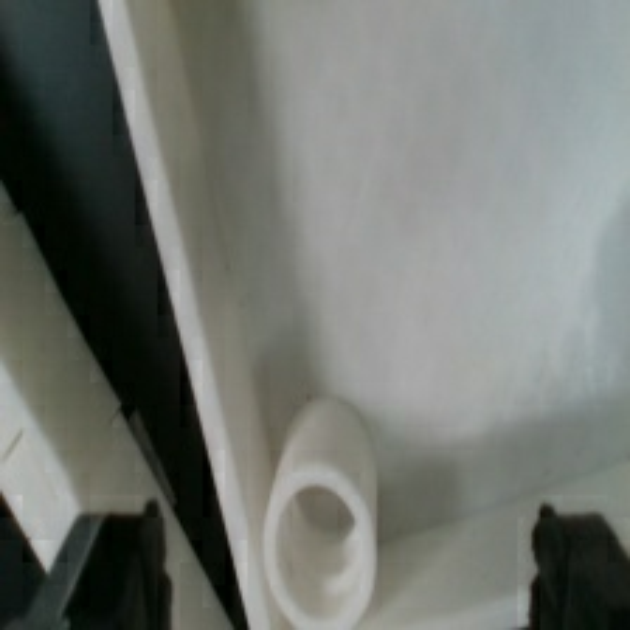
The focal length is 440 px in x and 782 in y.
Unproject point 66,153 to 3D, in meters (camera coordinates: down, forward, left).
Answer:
(-0.028, 0.141, 0.080)

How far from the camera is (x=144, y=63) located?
11.1 centimetres

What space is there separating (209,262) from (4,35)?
7.6 cm

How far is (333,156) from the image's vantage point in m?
0.132

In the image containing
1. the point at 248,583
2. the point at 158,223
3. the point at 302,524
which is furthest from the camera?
the point at 302,524

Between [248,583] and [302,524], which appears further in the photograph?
[302,524]

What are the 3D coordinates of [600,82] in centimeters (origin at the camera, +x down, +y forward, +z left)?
(-3.5, 12.0, -7.6)

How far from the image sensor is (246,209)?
0.138m

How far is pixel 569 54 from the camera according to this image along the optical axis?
12.0 cm

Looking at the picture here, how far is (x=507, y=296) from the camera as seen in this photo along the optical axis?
13.4 centimetres

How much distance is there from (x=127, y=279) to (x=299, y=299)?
5.7cm

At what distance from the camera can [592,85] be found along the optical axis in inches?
4.75

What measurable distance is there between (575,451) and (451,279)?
0.051 metres

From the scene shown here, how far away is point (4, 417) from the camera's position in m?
0.128

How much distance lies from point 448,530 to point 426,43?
8.9 cm

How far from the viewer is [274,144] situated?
13.3cm

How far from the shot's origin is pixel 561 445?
0.141m

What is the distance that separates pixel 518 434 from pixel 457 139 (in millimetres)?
57

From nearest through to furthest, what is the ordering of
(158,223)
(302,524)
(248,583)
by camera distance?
(158,223) → (248,583) → (302,524)

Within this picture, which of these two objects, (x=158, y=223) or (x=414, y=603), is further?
(x=414, y=603)

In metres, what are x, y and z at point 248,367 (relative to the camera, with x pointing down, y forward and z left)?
(0.011, 0.149, 0.024)
